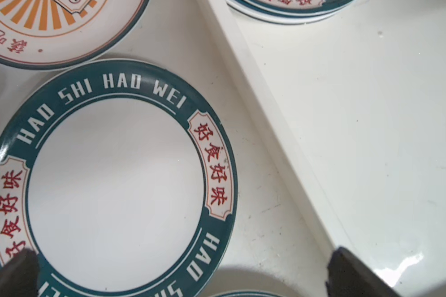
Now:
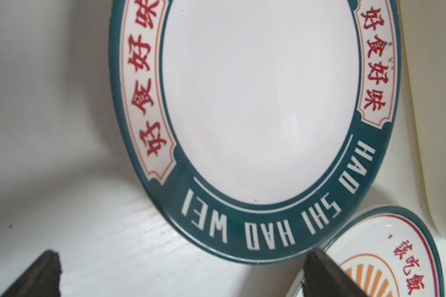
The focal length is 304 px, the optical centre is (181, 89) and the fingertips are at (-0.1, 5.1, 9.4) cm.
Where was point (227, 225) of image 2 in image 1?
out of view
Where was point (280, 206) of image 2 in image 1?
[128, 293]
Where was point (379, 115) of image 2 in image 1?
[223, 208]
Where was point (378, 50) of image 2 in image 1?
[214, 154]
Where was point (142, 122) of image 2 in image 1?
[9, 243]
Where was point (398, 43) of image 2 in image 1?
[227, 146]
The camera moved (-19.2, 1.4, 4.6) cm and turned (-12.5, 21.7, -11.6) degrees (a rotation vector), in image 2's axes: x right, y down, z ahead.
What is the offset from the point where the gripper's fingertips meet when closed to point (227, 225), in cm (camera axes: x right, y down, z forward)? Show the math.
In image 1: out of view, so can't triangulate
Depth by eye ≈ 14.0 cm
Right of the camera ≈ 2.1 cm
Down from the camera ≈ 5.9 cm
From the fingertips = (right, down, depth) - fingertips = (2.1, 5.9, 14.0) - (-0.1, 5.1, 9.4) = (2.2, 0.8, 4.6) cm
Between the fingers? no
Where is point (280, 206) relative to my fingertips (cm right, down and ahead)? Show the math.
In image 1: (128, 293)
Lens distortion: small
Without the rotation = (128, 293) rotated by (12.5, -21.7, 11.6) degrees = (-29, 206)
Disparity in x = -29 - 280 = -309 px
Pixels from centre = -29 - 181 = -210 px
Depth = (focal length × move right - pixels from centre × move ahead) / disparity = (304 × (-19.2) - (-210) × 4.6) / (-309) = (-5836.8 - (-966)) / (-309) = -4870.8 / (-309) = 15.8 cm
Right of the camera ≈ 5.2 cm
Down from the camera ≈ 5.7 cm
From the fingertips = (right, down, depth) - fingertips = (5.2, 5.7, 15.8) - (-0.1, 5.1, 9.4) = (5.3, 0.6, 6.4) cm
Between the fingers? no
